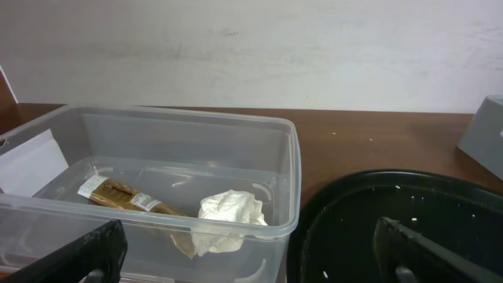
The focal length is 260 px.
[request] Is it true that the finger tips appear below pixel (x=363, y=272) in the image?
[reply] no
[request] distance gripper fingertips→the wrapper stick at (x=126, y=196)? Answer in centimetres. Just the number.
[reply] 26.4
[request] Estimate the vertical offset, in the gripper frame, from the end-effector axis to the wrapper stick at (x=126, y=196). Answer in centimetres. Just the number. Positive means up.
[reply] -12.2
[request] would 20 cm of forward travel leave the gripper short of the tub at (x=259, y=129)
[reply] yes
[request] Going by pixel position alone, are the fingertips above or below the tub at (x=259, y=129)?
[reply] below
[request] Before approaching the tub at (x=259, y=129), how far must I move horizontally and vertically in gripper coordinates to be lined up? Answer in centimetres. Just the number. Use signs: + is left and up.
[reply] [-1.0, -6.0]
